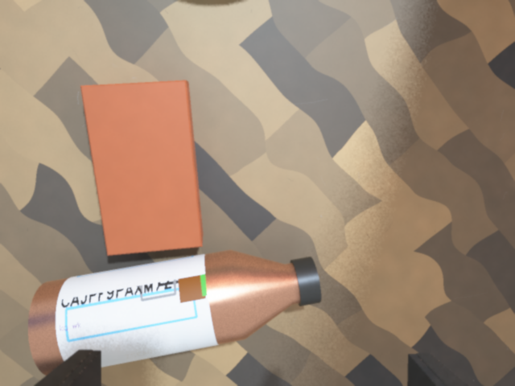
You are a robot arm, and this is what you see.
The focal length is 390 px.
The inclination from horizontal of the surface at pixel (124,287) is 60 degrees.
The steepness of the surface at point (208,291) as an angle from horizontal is 36 degrees.
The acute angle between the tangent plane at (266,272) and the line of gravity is 29 degrees.
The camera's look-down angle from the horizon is 75 degrees.
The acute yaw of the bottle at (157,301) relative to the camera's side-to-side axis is 8 degrees.
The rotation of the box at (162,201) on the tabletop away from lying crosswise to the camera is 87 degrees.
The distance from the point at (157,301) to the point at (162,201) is 5.8 cm.
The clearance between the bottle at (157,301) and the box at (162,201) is 0.6 cm.
